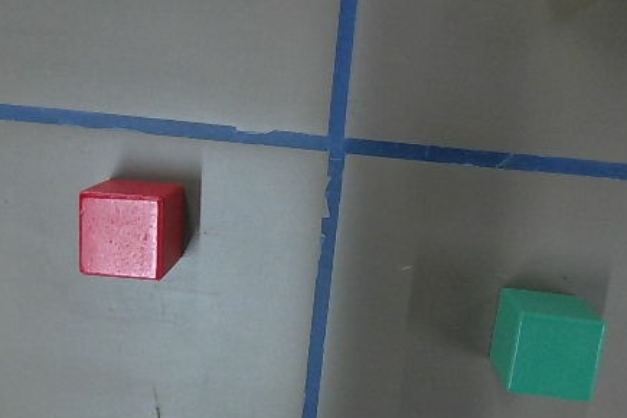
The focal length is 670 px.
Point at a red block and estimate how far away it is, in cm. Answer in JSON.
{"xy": [133, 218], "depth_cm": 37.1}
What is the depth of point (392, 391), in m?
0.442
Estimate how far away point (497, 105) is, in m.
0.401
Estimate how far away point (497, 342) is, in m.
0.415
